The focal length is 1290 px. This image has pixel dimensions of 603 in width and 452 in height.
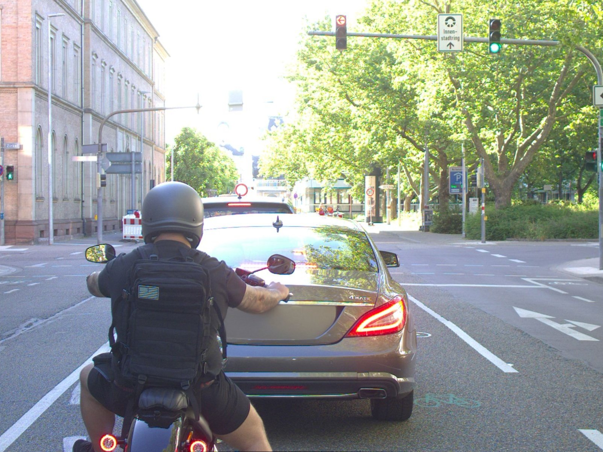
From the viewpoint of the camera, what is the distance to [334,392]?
25.8 ft

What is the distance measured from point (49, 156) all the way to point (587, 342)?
126 feet

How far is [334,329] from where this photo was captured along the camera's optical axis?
7.96 metres

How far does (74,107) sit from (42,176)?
7.56 meters

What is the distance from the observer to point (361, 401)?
794 cm

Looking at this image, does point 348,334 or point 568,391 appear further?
point 568,391

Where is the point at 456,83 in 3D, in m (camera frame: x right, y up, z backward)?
(6.64, 6.04, -55.20)

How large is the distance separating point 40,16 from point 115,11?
18.6 metres

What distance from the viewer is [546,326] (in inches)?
650

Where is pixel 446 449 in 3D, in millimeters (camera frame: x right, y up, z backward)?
(912, -1401, -8142)

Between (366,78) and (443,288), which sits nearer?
(443,288)

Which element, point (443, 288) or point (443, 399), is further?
point (443, 288)

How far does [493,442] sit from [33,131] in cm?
4161

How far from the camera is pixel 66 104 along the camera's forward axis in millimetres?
53326

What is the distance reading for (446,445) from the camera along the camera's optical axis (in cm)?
824

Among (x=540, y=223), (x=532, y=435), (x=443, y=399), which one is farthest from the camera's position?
(x=540, y=223)

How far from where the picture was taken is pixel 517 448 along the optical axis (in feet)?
26.8

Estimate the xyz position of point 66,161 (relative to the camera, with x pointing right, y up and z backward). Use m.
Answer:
(-9.78, 2.69, -53.73)

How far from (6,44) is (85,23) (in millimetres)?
9636

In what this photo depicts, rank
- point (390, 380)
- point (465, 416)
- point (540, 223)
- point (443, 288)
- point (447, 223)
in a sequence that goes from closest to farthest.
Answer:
point (390, 380), point (465, 416), point (443, 288), point (540, 223), point (447, 223)

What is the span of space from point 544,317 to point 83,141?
137 ft

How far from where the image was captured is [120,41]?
221 feet

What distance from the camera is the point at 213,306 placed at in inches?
195
